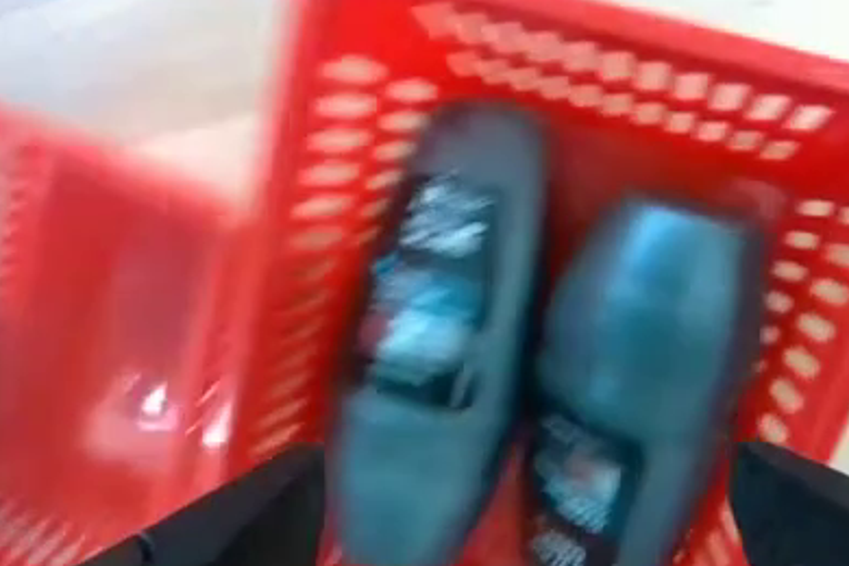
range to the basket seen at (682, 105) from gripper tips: 8.5 cm
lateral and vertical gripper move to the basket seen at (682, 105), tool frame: 3.1 cm right; 5.4 cm up
